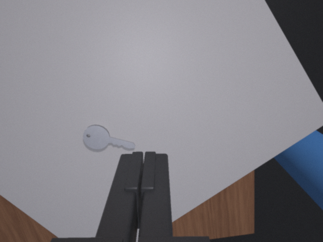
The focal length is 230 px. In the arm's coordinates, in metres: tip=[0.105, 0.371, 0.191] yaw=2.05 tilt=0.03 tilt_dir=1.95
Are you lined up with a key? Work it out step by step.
Key: pixel (102, 138)
Spot straight below the gripper: (148, 111)
Offset right in the picture ≈ -0.048 m
Offset up in the picture ≈ -0.028 m
Picture right, in the arm's axes = (cos(yaw), sin(yaw)) = (cos(2.05), sin(2.05)) = (-0.461, 0.887)
Picture up, in the arm's axes = (-sin(yaw), cos(yaw)) = (-0.887, -0.461)
Move = offset right × picture right + offset up × picture up = -0.048 × (-0.461, 0.887) + (-0.028) × (-0.887, -0.461) = (0.047, -0.030) m
Target = tip + move = (0.105, 0.371) + (0.047, -0.030) = (0.152, 0.341) m
Length of the move = √(0.047² + (-0.030)²) = 0.056 m
Lined up (within 0.02 m)? 0.056 ≥ 0.02, so no
